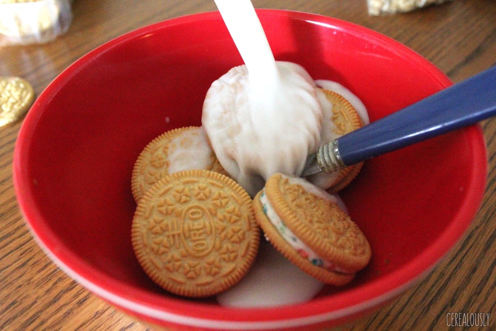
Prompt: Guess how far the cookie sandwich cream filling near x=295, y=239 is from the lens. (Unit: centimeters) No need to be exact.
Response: 18 cm.

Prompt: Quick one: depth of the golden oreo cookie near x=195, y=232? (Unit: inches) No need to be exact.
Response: Roughly 7 in from the viewpoint.

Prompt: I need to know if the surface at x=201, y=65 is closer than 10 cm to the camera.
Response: No

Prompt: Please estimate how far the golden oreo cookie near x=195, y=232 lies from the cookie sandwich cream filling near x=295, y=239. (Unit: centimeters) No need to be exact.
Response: My estimate is 4 cm.

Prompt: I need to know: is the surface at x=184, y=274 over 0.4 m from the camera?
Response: No

